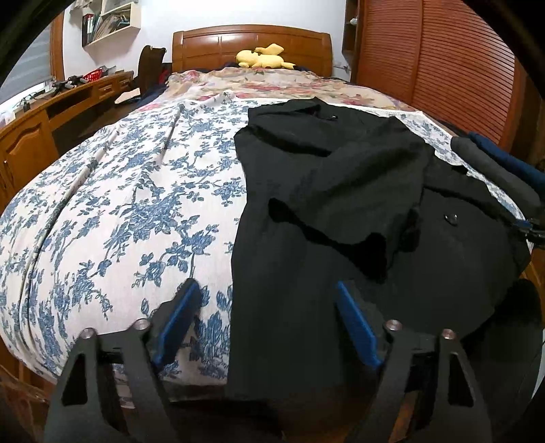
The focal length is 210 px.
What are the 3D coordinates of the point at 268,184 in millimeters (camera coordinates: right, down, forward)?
(0, -46, 200)

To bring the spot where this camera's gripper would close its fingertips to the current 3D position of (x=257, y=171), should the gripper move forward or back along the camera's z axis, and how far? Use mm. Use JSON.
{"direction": "forward", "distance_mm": 90}

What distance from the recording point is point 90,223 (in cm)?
15.9

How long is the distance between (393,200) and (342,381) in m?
0.143

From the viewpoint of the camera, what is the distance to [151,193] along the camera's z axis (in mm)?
197

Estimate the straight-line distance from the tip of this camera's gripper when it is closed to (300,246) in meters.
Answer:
0.034

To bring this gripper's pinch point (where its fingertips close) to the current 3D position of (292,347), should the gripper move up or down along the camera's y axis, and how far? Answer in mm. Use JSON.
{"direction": "down", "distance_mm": 23}

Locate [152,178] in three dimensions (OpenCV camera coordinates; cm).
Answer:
(-13.6, -6.3, 21.6)

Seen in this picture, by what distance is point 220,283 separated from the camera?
0.392 feet

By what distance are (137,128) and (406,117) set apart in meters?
0.880

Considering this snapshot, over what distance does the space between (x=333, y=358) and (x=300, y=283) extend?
0.158ft

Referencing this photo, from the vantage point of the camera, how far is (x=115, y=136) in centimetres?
35.5

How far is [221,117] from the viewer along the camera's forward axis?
0.414 metres

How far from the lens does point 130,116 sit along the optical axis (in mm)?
492

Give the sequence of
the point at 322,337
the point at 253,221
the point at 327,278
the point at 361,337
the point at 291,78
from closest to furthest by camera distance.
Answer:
the point at 361,337
the point at 322,337
the point at 327,278
the point at 253,221
the point at 291,78

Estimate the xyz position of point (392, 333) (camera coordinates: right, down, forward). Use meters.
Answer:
(0.047, 0.038, 0.064)

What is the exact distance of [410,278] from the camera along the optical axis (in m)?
0.128

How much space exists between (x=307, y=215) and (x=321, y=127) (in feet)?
0.825

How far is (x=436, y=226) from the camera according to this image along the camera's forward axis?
16.9 cm

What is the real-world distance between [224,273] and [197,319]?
0.105 feet

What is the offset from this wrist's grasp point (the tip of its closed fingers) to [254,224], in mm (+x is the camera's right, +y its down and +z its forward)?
(-10, -40, 20)

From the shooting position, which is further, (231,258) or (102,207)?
(102,207)

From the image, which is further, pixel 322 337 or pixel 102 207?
pixel 102 207

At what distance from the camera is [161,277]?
0.379 feet

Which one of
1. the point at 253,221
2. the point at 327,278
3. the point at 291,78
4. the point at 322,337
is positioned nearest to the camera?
the point at 322,337

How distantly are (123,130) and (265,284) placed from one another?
0.544 meters

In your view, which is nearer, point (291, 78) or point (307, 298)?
point (307, 298)
